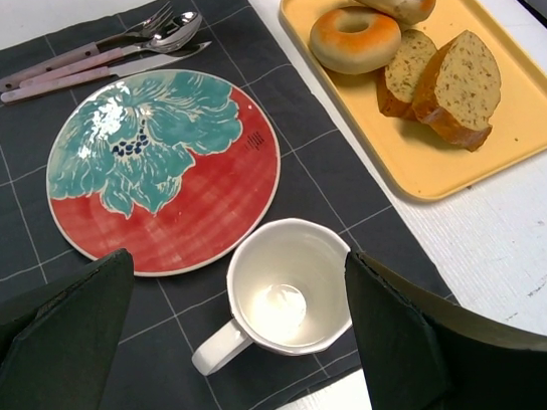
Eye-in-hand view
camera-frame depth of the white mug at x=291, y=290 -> 33.3 centimetres
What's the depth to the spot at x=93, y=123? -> 38.7 centimetres
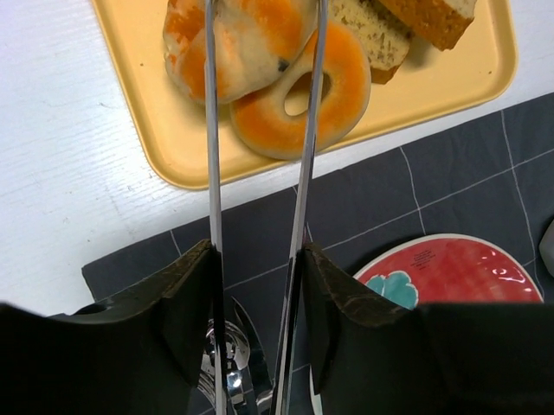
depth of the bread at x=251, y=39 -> 17.4 centimetres
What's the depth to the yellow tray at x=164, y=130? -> 24.6 centimetres
